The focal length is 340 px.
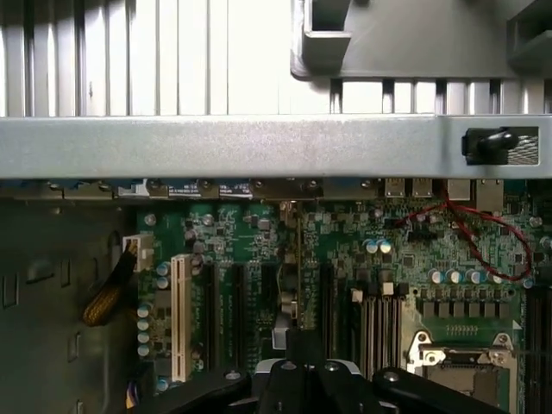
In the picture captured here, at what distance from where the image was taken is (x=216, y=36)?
25.8 cm

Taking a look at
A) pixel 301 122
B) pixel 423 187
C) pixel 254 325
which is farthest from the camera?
pixel 254 325

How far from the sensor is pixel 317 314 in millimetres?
241

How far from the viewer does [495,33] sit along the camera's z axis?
24.7 centimetres

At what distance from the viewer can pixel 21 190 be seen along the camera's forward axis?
13.4 centimetres

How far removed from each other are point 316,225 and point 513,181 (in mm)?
135

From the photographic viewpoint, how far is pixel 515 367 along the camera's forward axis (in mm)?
235

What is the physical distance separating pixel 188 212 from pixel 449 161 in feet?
0.621

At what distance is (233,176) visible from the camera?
0.297 ft

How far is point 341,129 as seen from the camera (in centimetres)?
8.8

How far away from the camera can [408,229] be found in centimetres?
23.7

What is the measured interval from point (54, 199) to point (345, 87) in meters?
0.207

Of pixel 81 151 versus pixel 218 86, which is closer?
pixel 81 151

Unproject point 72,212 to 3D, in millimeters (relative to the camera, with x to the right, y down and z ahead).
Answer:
(-111, 1, 183)

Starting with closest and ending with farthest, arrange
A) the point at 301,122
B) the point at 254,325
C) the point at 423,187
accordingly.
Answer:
the point at 301,122 < the point at 423,187 < the point at 254,325

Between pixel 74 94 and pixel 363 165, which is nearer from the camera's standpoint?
pixel 363 165

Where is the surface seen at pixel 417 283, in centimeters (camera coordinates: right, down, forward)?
(10.1, 5.1, 23.8)

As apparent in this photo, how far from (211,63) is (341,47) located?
9.9 cm

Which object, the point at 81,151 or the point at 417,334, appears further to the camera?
the point at 417,334

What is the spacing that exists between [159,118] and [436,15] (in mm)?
249

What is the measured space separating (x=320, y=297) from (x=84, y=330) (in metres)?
0.149

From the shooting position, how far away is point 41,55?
26.3 centimetres

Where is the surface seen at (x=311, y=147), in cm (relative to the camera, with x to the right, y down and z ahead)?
(0.9, -1.7, 8.8)
